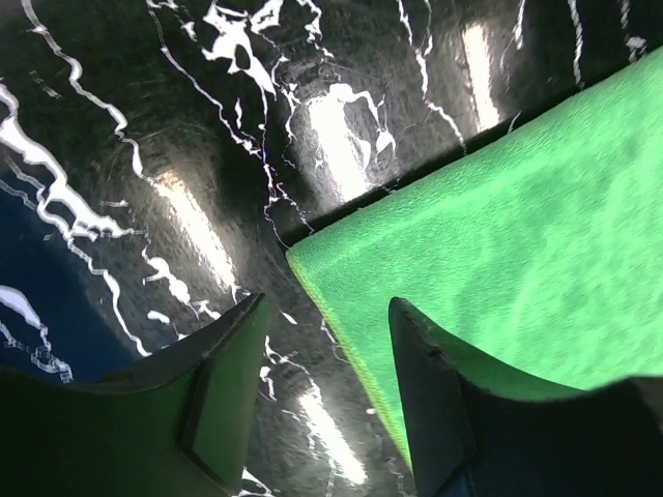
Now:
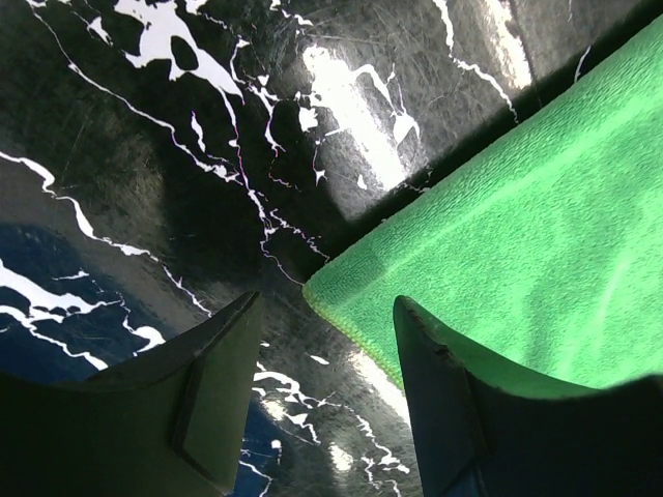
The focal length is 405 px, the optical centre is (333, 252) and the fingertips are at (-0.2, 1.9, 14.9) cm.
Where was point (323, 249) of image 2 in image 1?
[310, 222]
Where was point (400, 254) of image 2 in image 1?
[363, 236]
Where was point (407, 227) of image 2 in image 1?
[372, 216]
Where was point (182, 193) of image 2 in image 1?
[216, 155]
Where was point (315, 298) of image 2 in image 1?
[295, 262]
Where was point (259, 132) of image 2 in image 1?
[281, 122]
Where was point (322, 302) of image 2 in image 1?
[300, 267]
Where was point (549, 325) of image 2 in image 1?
[473, 322]
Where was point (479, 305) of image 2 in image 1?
[419, 295]
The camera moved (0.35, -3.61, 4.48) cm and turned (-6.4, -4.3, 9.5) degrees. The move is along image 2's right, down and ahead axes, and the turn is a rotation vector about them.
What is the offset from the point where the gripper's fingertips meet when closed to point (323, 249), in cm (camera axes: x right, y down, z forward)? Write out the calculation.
In image 1: (310, 222)
Lens distortion: small
Corrected for the turn = (310, 222) rotated by (6.4, 4.3, -9.5) degrees = (332, 178)
Disparity in y = 178 - 249 = -71 px
Pixels from centre = 178 - 252 = -74 px
Depth = (focal length * move down - pixels from centre * move ahead) / disparity = (405 * (-3.61) - (-74) * 4.48) / (-71) = (-1462.05 - (-331.52)) / (-71) = -1130.53 / (-71) = 15.9 cm
Right of the camera = (x - centre x) * depth / focal length = (323 - 333) * 15.9 / 405 = -0.4 cm
Down from the camera = (y - centre y) * depth / focal length = (249 - 252) * 15.9 / 405 = -0.1 cm
Offset = (right, down, depth) - fingertips = (-0.4, -0.1, 15.9) - (-0.2, 1.9, 14.9) = (-0.2, -2.0, 1.0) cm
Would the fingertips close on that exact spot? no
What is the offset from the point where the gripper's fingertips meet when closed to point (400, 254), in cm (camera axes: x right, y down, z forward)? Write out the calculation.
In image 1: (363, 236)
Lens distortion: small
Corrected for the turn = (363, 236) rotated by (6.4, 4.3, -9.5) degrees = (387, 183)
Disparity in y = 183 - 254 = -71 px
Pixels from centre = 183 - 252 = -69 px
Depth = (focal length * move down - pixels from centre * move ahead) / disparity = (405 * (-3.61) - (-69) * 4.48) / (-71) = (-1462.05 - (-309.12)) / (-71) = -1152.93 / (-71) = 16.2 cm
Right of the camera = (x - centre x) * depth / focal length = (400 - 333) * 16.2 / 405 = 2.7 cm
Down from the camera = (y - centre y) * depth / focal length = (254 - 252) * 16.2 / 405 = 0.1 cm
Offset = (right, down, depth) - fingertips = (2.7, 0.1, 16.2) - (-0.2, 1.9, 14.9) = (2.9, -1.8, 1.3) cm
Would the fingertips close on that exact spot? no
